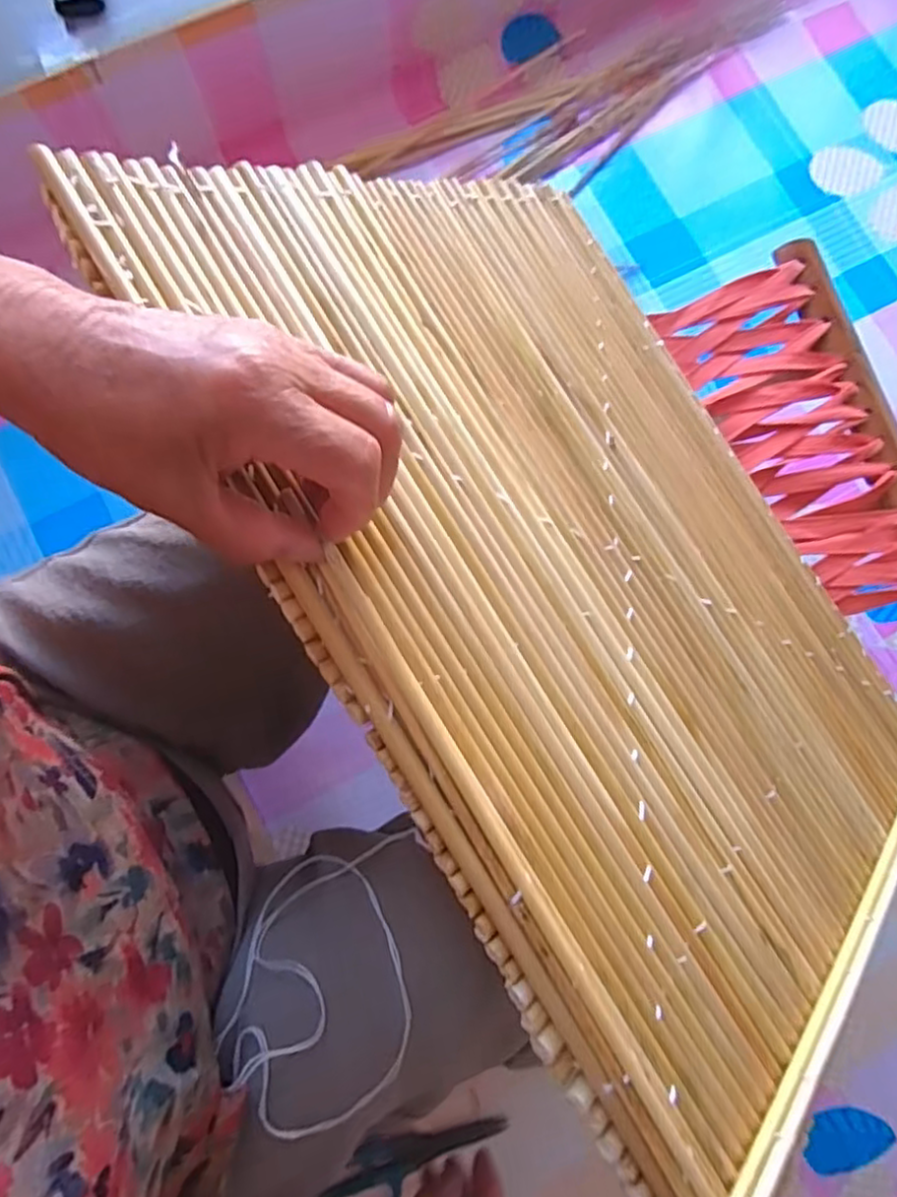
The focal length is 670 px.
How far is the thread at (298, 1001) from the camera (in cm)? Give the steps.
Edges: (317, 833), (311, 1132)
Physical size ≈ 14.5 cm
Apparent size = sqrt((317 - 311)^2 + (1132 - 833)^2) = 299 px
Depth = focal length * physical size / apparent size = 670 * 14.5 / 299 = 32.5 cm
